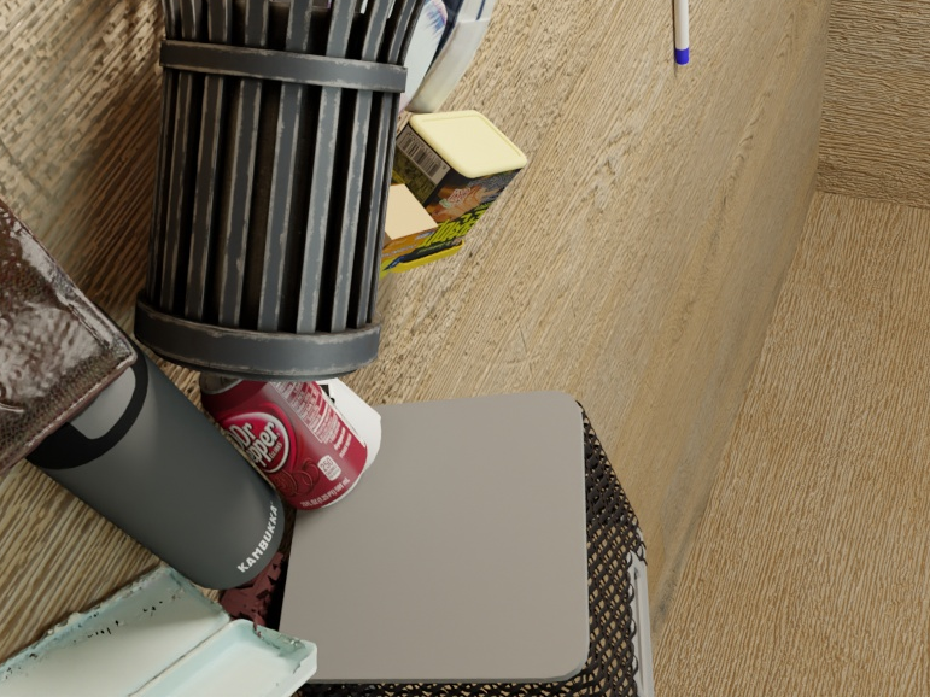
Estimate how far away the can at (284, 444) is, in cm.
70.2
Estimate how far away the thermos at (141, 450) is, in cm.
64.4
